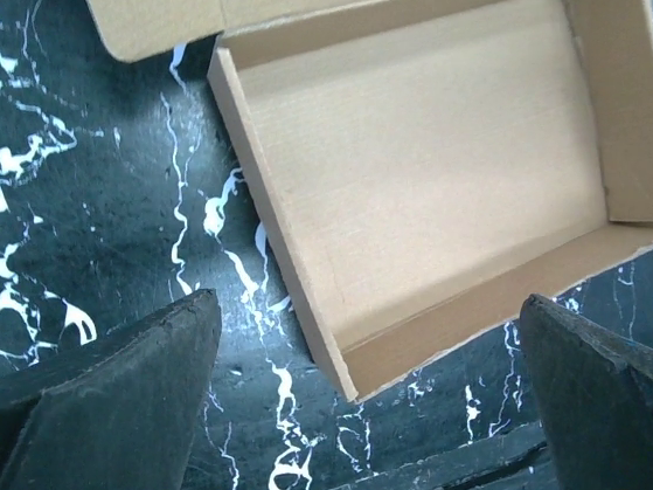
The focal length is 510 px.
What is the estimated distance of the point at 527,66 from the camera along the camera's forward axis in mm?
336

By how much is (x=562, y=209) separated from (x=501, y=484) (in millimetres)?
214

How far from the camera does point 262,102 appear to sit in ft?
0.948

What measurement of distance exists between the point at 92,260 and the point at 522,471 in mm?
338

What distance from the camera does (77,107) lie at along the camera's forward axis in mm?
265

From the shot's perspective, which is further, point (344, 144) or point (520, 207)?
point (520, 207)

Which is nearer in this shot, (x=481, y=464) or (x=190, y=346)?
(x=190, y=346)

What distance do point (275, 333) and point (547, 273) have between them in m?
0.183

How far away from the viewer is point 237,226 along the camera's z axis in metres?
0.294

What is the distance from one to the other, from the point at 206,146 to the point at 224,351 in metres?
0.117

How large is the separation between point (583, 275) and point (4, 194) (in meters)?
0.327

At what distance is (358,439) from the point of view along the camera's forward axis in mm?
330

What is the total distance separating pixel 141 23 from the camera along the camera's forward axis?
0.596 feet

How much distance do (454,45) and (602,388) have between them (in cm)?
27.9

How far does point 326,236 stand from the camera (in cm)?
30.8

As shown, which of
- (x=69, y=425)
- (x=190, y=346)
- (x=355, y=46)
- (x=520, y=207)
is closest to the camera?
(x=69, y=425)

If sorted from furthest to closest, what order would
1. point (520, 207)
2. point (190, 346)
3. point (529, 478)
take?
point (529, 478) > point (520, 207) > point (190, 346)

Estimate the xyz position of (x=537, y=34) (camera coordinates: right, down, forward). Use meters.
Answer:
(0.147, -0.147, 0.336)

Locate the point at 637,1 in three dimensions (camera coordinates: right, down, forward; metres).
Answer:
(0.193, -0.151, 0.292)

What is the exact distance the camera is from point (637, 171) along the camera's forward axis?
335 mm

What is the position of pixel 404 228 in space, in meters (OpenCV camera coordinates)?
(0.051, -0.011, 0.322)

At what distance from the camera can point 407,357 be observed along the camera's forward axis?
0.285 meters

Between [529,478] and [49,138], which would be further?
[529,478]
